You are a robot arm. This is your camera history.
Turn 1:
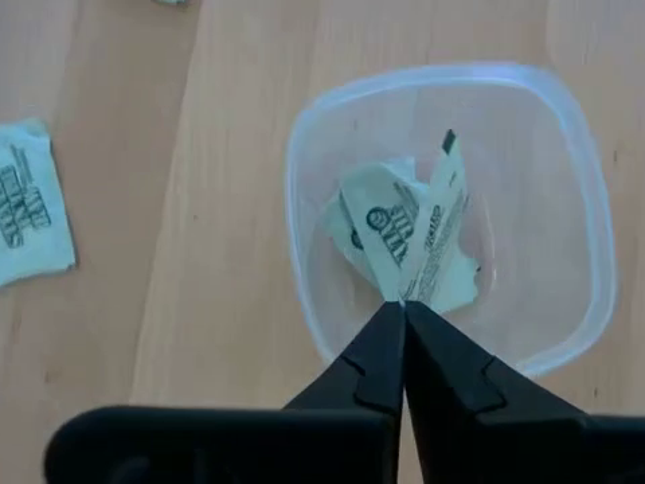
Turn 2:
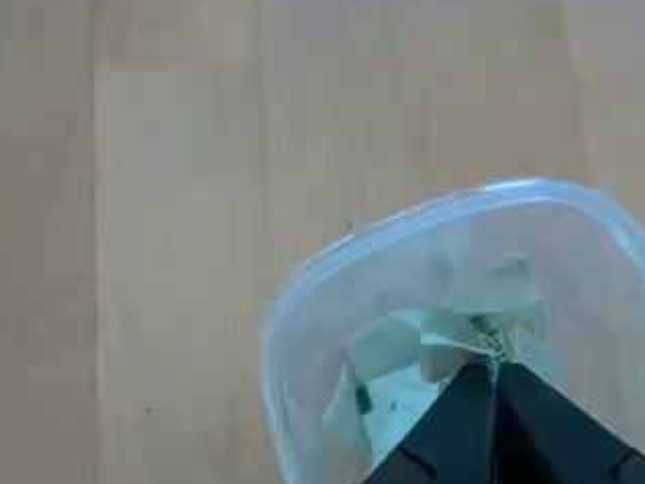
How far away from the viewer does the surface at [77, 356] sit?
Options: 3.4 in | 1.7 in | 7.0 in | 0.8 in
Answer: 7.0 in
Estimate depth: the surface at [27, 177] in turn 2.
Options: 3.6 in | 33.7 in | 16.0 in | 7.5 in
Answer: 7.5 in
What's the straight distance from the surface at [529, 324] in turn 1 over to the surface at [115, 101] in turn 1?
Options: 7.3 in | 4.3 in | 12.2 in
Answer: 7.3 in
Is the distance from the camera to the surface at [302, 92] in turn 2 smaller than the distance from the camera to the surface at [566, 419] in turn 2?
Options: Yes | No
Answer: No
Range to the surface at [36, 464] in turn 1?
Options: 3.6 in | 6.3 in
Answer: 6.3 in
